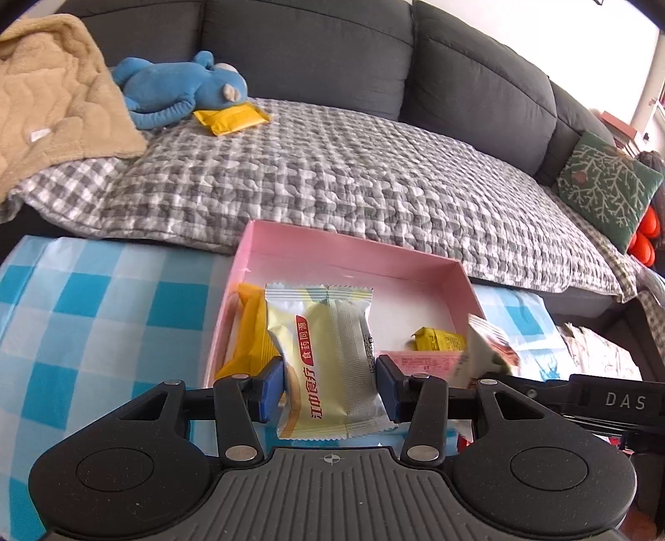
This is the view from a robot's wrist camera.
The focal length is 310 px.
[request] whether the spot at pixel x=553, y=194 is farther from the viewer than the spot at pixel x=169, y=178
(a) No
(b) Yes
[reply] b
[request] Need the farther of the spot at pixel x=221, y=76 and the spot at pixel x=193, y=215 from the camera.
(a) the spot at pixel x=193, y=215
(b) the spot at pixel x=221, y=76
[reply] b
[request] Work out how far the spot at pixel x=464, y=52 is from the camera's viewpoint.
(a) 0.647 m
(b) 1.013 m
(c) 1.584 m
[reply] a
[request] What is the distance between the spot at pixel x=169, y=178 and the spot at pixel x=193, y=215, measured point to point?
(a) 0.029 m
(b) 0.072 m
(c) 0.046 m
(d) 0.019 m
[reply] b
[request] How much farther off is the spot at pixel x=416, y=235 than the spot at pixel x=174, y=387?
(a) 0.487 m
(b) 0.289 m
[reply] b
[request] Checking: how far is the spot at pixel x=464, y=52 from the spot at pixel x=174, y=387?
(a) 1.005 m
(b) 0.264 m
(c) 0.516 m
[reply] a
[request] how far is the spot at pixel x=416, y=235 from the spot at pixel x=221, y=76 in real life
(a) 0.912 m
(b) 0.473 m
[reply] b
